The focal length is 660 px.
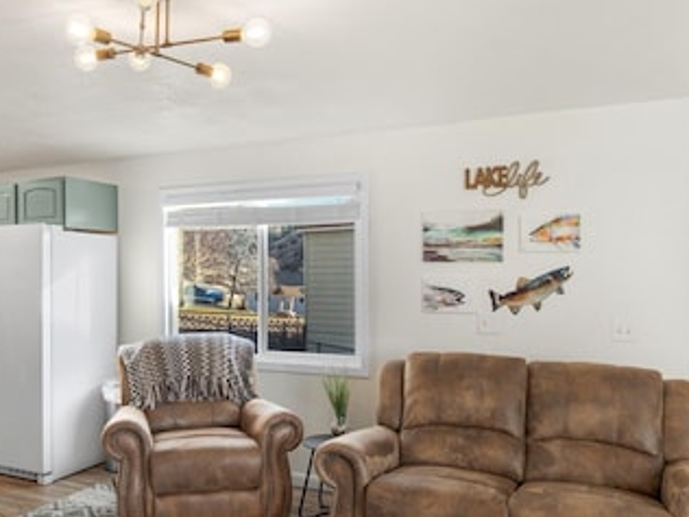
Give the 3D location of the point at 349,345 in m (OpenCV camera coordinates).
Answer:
(0.01, 0.59, 4.52)

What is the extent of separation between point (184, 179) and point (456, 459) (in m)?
2.76

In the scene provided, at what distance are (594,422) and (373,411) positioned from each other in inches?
54.8

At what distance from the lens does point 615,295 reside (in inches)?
156

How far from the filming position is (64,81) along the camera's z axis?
3.02m

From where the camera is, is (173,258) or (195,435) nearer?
(195,435)

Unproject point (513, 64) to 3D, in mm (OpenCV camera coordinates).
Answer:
(730, -870, 3157)

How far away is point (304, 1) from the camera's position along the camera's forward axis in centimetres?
232

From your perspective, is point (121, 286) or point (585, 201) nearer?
point (585, 201)

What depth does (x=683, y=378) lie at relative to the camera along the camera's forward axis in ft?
12.4

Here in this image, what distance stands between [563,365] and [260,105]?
6.83 feet

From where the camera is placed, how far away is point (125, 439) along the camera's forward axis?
10.9 feet

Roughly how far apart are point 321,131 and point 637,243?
1.92m

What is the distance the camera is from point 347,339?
179 inches

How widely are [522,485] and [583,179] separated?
176 cm

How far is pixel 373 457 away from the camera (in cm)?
319

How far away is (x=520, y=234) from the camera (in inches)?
162

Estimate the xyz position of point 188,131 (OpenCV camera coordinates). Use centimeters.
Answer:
(-102, -82, 419)

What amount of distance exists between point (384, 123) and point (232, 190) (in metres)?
1.20

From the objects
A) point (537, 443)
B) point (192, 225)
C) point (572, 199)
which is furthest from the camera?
point (192, 225)

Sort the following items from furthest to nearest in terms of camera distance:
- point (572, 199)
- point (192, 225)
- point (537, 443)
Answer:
point (192, 225) > point (572, 199) > point (537, 443)

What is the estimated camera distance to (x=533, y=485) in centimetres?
316

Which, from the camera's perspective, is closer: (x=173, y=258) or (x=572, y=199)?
(x=572, y=199)
